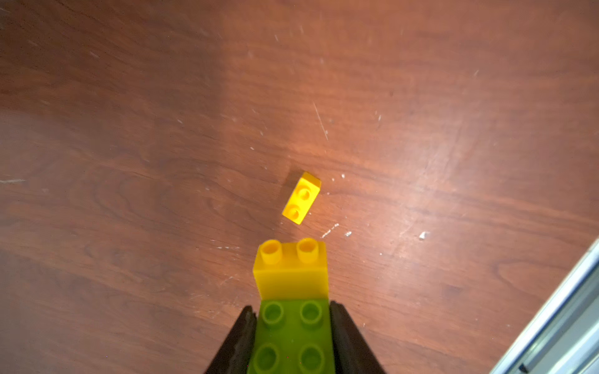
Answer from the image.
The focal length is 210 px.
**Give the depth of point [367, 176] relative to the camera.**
15.4 centimeters

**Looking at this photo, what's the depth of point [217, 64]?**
14.9 centimeters

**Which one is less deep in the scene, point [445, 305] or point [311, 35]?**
point [311, 35]

